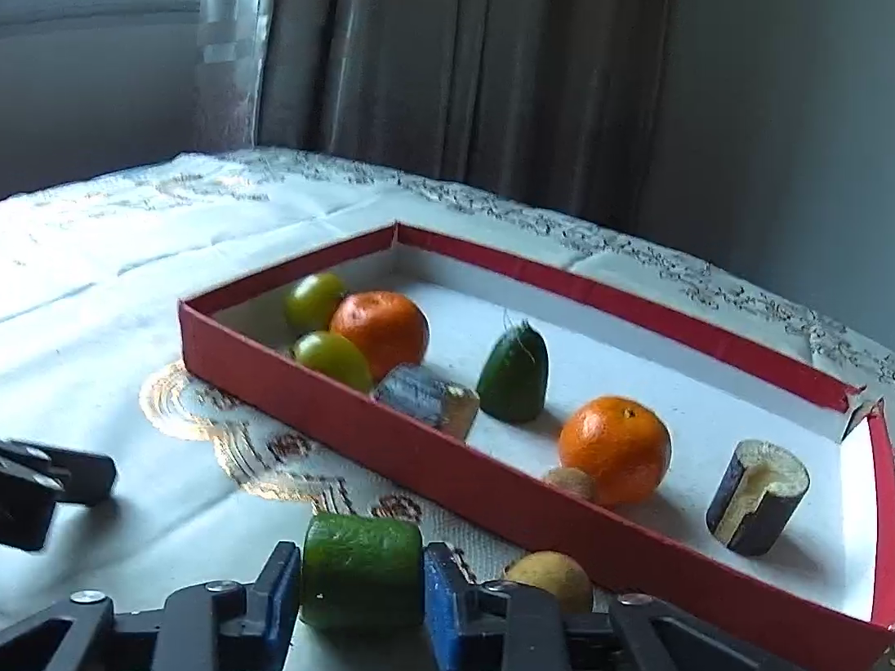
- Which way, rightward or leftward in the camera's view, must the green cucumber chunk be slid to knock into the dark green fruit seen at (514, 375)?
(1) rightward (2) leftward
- (1)
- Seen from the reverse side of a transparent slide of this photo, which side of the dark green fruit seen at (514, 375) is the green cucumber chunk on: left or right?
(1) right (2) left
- (1)
